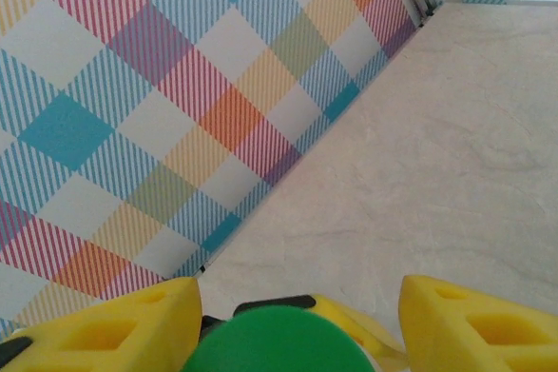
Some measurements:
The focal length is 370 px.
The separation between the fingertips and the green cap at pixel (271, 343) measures 2.2 centimeters.
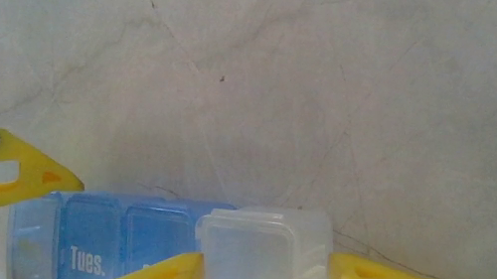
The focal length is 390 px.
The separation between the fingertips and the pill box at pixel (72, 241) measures 6.7 centimeters.
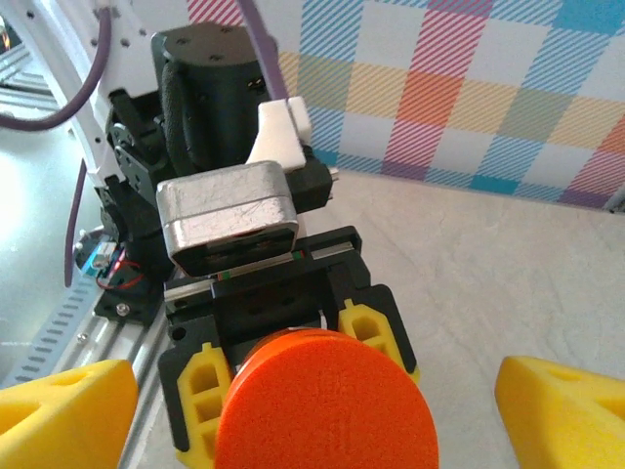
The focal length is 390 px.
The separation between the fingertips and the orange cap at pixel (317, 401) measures 1.4 centimeters.
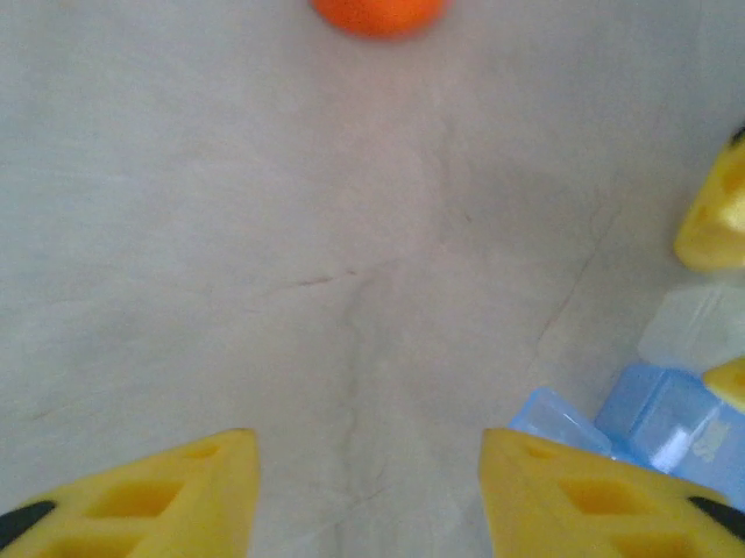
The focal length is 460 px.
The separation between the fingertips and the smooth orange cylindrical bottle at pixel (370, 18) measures 12.7 centimeters.
